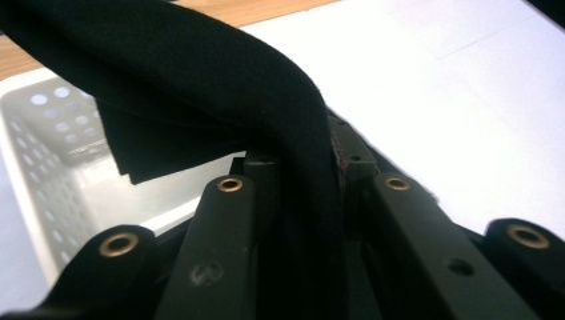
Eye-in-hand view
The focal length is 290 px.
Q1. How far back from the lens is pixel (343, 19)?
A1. approx. 39.9 centimeters

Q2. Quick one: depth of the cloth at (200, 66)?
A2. approx. 8.3 centimeters

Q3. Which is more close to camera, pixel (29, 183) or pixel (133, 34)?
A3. pixel (133, 34)

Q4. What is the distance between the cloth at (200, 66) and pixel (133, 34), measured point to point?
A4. approx. 2.0 centimeters

